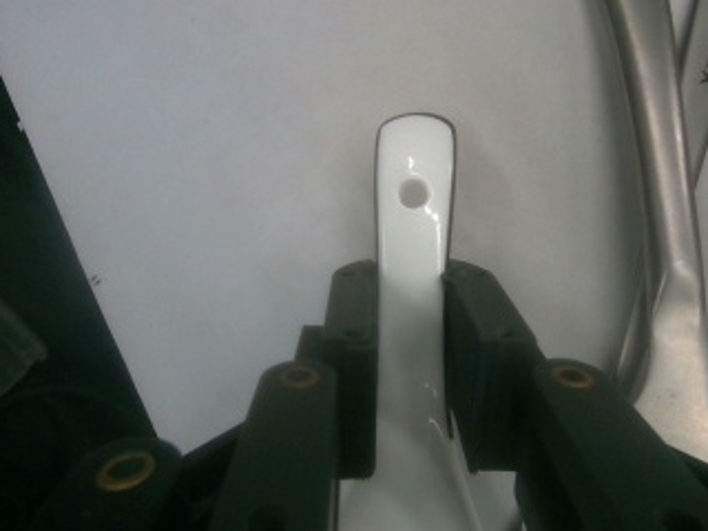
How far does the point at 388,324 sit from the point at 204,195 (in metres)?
0.074

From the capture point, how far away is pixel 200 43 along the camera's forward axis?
143 millimetres

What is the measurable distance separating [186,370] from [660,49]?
0.491 feet

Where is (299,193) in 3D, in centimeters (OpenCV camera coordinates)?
(-1.5, -1.9, 13.1)

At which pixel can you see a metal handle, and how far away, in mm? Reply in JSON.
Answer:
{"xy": [673, 242], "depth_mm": 110}

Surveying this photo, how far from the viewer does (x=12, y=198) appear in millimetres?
238

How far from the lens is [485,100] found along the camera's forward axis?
12.9 centimetres

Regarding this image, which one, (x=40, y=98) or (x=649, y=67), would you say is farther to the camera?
(x=40, y=98)

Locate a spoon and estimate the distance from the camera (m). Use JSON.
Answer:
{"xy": [412, 209], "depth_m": 0.084}

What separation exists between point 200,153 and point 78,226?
40mm

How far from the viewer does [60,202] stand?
5.46 inches

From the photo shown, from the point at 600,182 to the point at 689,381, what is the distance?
52mm

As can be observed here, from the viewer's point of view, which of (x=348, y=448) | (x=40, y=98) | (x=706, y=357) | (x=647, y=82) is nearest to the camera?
(x=348, y=448)

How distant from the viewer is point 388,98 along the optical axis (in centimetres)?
13.3

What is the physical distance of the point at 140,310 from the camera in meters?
0.131

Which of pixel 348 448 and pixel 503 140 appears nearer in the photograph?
pixel 348 448

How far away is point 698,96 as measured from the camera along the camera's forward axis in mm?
120

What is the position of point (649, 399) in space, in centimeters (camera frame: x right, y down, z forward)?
(6.4, 2.9, 10.1)

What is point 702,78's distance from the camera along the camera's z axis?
4.74 inches
